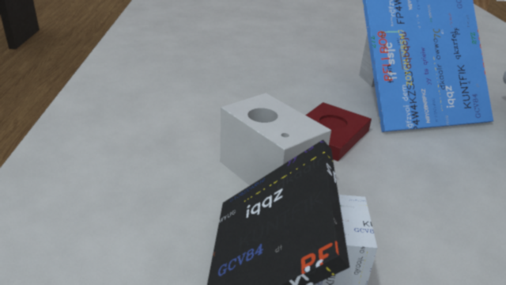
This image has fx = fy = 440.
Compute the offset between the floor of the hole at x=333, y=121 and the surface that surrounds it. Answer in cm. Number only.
0.3
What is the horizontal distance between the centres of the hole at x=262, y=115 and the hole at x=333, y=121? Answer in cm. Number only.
9.6
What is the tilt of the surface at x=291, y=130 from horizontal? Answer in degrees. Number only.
1
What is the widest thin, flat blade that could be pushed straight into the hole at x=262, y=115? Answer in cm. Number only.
2.3
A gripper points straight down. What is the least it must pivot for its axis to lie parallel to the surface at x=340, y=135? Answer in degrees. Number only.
90
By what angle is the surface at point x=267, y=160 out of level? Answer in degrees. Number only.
90
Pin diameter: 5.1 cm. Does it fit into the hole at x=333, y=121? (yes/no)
No.
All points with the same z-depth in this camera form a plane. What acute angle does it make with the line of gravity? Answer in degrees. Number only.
32
